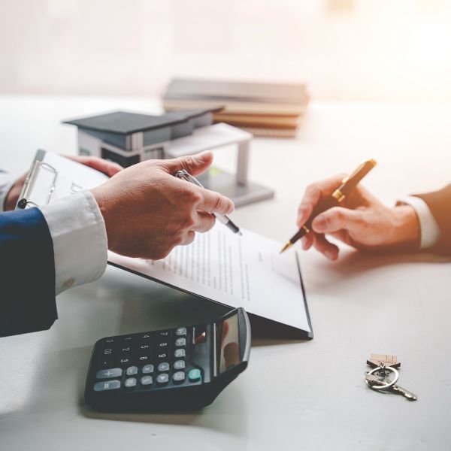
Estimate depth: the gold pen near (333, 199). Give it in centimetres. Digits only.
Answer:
97.2
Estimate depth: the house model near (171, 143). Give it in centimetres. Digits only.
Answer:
108.5
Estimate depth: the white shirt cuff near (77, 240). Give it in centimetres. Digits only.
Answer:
78.0
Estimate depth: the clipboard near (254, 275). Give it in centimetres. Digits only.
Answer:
89.1
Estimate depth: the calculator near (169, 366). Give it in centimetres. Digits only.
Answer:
74.9
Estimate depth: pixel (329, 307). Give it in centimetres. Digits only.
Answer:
87.6
